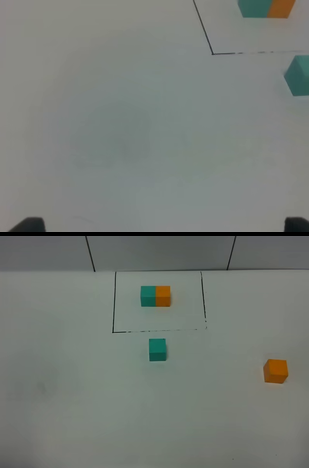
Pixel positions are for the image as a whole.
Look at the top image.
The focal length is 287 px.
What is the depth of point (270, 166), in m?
0.377
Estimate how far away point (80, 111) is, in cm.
41.7
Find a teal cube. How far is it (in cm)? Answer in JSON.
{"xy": [308, 74], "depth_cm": 42.3}
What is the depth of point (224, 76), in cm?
46.6
